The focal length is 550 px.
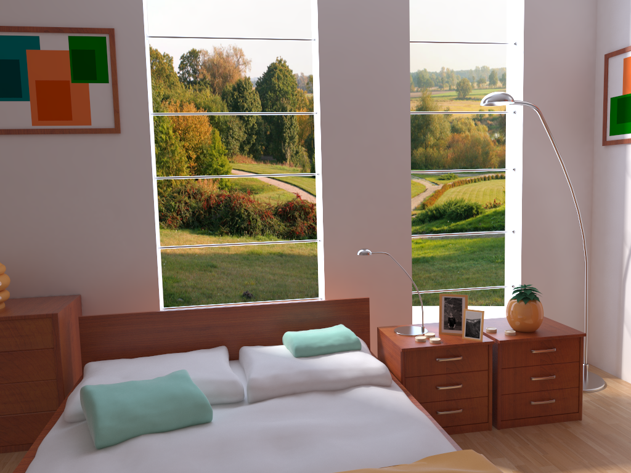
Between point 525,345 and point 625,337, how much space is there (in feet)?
3.11

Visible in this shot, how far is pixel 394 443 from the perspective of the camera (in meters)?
1.78

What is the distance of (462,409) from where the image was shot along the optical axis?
249 centimetres

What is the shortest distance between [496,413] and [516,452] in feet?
0.77

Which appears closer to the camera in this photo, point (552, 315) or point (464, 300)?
point (464, 300)

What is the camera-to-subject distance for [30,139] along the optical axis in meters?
2.71

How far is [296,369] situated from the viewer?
7.47 feet

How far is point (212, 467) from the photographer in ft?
5.49

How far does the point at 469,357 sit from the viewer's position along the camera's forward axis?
2481mm

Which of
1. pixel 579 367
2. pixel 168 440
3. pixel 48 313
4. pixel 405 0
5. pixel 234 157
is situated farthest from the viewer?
pixel 234 157

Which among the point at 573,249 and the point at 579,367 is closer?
the point at 579,367

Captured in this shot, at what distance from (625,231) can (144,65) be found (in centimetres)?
274

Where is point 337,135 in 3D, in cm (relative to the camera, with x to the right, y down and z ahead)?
(12, -55, 298)

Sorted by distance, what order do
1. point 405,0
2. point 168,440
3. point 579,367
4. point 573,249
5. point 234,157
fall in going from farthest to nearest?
point 234,157 > point 573,249 > point 405,0 > point 579,367 > point 168,440

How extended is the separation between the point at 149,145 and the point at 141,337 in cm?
98

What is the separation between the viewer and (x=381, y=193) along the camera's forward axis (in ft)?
10.0

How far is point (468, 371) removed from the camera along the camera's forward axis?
8.16ft

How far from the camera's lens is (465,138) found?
16.4 feet

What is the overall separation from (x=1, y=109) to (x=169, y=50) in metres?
2.29

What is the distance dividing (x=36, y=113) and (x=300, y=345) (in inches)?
68.2

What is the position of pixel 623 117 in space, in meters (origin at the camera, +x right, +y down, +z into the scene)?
(1.69, -0.65, 3.00)

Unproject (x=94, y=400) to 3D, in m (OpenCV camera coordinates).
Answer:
(-0.76, 0.57, 1.89)

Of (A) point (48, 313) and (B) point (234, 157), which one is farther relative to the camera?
(B) point (234, 157)
